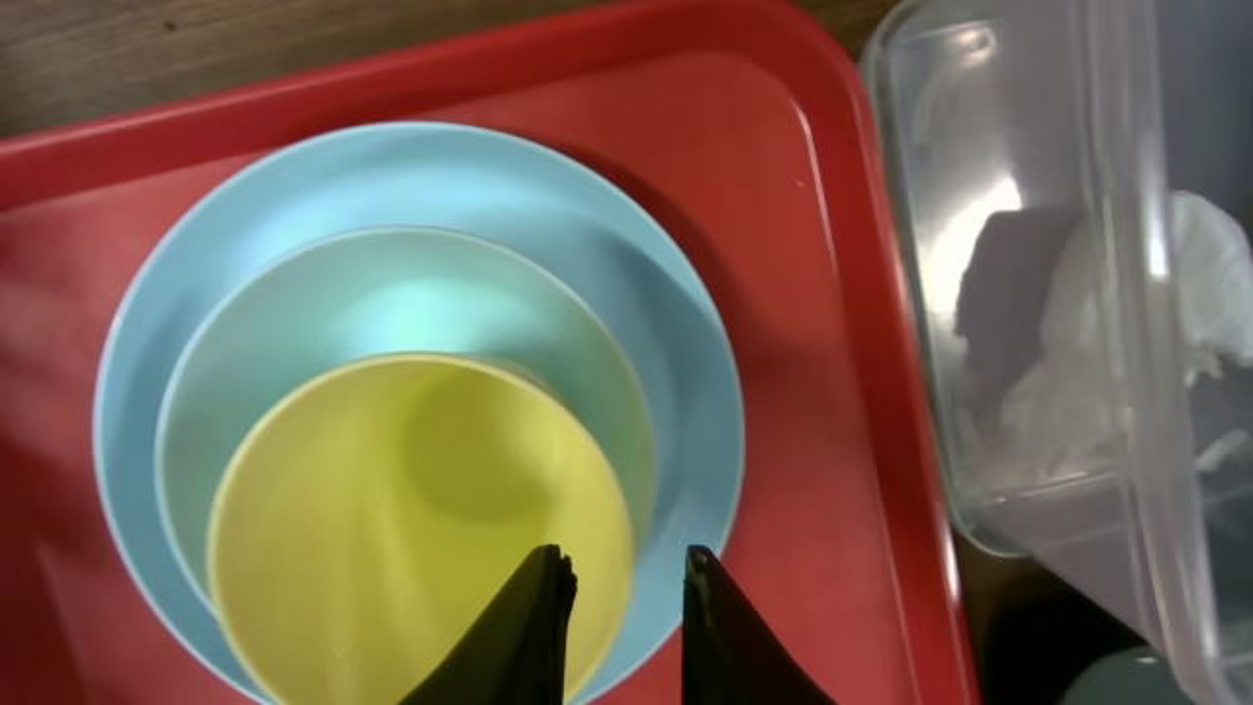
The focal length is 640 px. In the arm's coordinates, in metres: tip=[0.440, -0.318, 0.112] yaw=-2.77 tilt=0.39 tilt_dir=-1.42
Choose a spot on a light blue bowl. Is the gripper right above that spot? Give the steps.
Light blue bowl: pixel (392, 181)
Going straight down, the gripper lands at: (596, 442)
Gap right in the picture ≈ -0.060 m
Gap up in the picture ≈ 0.077 m
Picture right, in the arm's axes = (cos(yaw), sin(yaw)) = (cos(-2.77), sin(-2.77)) = (-0.932, -0.363)
Picture up, in the arm's axes = (-sin(yaw), cos(yaw)) = (0.363, -0.932)
Move = gap right × picture right + gap up × picture up = -0.060 × (-0.932, -0.363) + 0.077 × (0.363, -0.932) = (0.084, -0.050) m
Goal = tip + move = (0.440, -0.318) + (0.084, -0.050) = (0.524, -0.368) m
Length of the move = √(0.084² + (-0.050)²) = 0.098 m
Lined up (within 0.02 m)? 0.098 ≥ 0.02, so no
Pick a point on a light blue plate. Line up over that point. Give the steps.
Light blue plate: pixel (705, 394)
Going straight down, the gripper lands at: (596, 442)
Gap right in the picture ≈ 0.033 m
Gap up in the picture ≈ 0.014 m
Picture right, in the arm's axes = (cos(yaw), sin(yaw)) = (cos(-2.77), sin(-2.77)) = (-0.932, -0.363)
Picture up, in the arm's axes = (-sin(yaw), cos(yaw)) = (0.363, -0.932)
Move = gap right × picture right + gap up × picture up = 0.033 × (-0.932, -0.363) + 0.014 × (0.363, -0.932) = (-0.026, -0.025) m
Goal = tip + move = (0.440, -0.318) + (-0.026, -0.025) = (0.414, -0.343) m
Length of the move = √((-0.026)² + (-0.025)²) = 0.036 m
Already lined up (within 0.02 m)? 0.036 ≥ 0.02, so no
